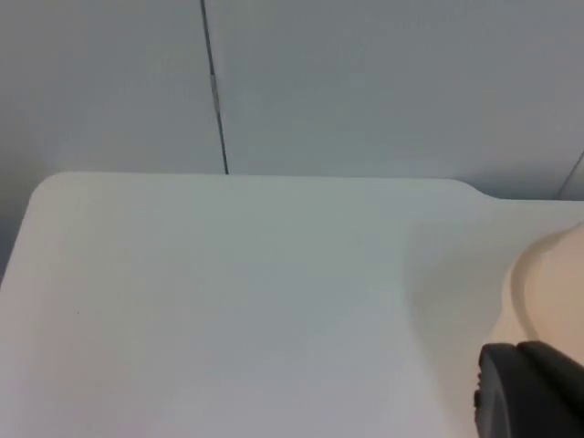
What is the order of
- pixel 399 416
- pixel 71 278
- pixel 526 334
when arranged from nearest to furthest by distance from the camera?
pixel 526 334 → pixel 399 416 → pixel 71 278

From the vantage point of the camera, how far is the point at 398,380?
20.01 inches

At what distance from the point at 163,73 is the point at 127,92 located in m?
0.046

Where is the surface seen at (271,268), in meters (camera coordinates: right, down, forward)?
(-0.025, 0.041, 0.576)

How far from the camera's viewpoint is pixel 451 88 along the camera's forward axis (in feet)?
1.795

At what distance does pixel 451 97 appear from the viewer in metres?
0.556

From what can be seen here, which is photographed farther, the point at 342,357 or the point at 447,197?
the point at 447,197

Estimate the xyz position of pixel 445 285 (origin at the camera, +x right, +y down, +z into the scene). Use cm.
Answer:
(15.2, 5.7, 57.0)

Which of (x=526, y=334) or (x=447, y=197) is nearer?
(x=526, y=334)

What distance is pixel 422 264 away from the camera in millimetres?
584

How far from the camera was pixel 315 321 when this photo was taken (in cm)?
54.1

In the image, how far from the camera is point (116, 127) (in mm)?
588

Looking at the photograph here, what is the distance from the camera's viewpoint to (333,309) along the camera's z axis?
54.9 centimetres

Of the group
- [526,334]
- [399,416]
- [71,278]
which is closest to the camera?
[526,334]

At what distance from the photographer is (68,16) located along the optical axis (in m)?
0.479

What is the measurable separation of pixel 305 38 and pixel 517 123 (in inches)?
9.71

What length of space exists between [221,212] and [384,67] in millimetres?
231

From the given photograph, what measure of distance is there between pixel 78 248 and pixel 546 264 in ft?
1.453

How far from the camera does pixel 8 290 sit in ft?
1.811

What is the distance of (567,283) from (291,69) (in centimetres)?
30.1

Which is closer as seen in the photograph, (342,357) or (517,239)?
(342,357)

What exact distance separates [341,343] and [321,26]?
0.287 meters

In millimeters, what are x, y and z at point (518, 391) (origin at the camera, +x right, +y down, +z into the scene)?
(37, 27, 94)
